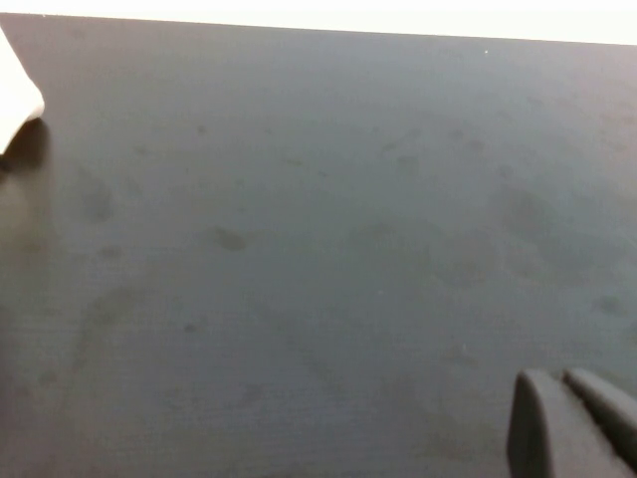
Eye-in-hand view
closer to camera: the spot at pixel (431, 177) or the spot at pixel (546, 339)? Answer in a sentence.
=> That's the spot at pixel (546, 339).
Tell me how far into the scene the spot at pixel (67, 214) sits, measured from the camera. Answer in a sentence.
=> Its depth is about 0.341m.
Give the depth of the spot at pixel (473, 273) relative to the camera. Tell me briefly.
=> 0.343m or so.
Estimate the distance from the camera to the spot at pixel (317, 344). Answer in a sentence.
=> The spot at pixel (317, 344) sits about 0.295m away.
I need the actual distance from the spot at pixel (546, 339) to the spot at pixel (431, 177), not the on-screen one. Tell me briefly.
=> Approximately 0.141m.
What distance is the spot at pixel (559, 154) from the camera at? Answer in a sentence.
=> The camera is 0.448m from the spot at pixel (559, 154).
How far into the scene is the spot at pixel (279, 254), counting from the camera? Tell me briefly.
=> Around 0.337m.
